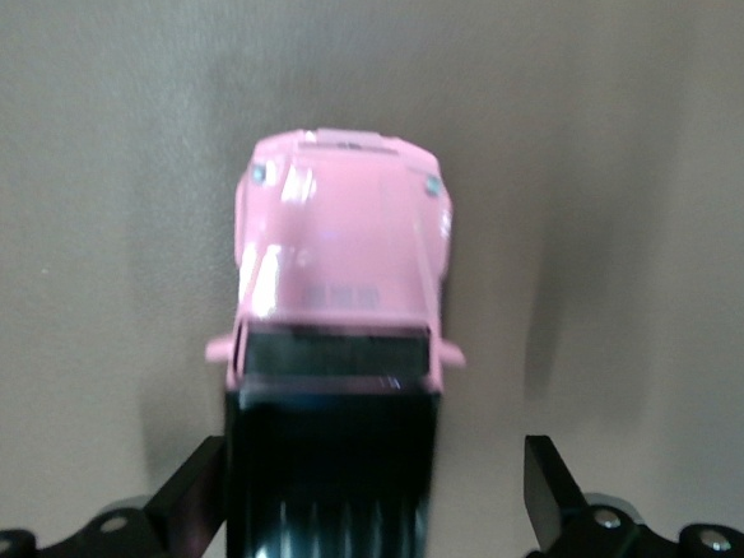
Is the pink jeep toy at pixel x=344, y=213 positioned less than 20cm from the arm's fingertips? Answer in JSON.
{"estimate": true}
